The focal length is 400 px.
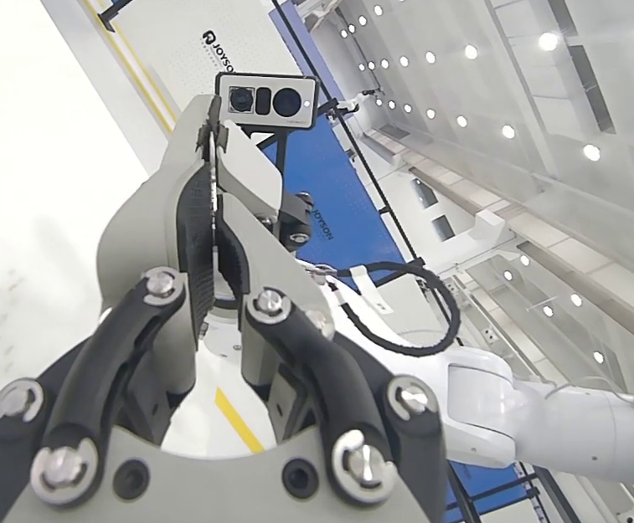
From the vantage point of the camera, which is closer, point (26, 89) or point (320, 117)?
point (26, 89)

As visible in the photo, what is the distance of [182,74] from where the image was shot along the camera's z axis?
9.127ft

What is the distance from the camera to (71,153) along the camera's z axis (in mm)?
379

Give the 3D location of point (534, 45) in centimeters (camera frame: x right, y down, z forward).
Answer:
(299.0, -294.2, 568.9)

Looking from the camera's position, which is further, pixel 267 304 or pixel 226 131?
pixel 226 131

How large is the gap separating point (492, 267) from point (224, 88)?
27.216ft

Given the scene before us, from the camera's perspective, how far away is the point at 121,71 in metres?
2.472

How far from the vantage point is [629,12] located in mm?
4558

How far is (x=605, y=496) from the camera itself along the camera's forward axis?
21.368ft

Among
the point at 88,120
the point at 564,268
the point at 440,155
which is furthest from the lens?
the point at 440,155

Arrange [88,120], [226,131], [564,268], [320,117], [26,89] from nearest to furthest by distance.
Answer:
[226,131]
[26,89]
[88,120]
[320,117]
[564,268]

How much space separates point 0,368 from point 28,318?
44 mm

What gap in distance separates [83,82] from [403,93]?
25.653 feet

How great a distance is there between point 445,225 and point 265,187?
25.480 ft

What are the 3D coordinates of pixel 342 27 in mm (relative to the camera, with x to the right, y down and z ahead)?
(522, -4122, 6802)

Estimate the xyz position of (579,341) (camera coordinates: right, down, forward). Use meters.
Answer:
(4.087, 1.232, 7.310)

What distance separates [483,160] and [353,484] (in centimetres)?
843.0

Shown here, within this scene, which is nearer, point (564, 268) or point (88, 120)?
point (88, 120)

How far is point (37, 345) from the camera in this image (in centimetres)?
25.5

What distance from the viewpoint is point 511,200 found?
761.6cm

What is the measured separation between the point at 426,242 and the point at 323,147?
16.439 ft

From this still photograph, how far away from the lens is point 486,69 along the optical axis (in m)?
6.447

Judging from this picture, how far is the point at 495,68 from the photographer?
248.86 inches
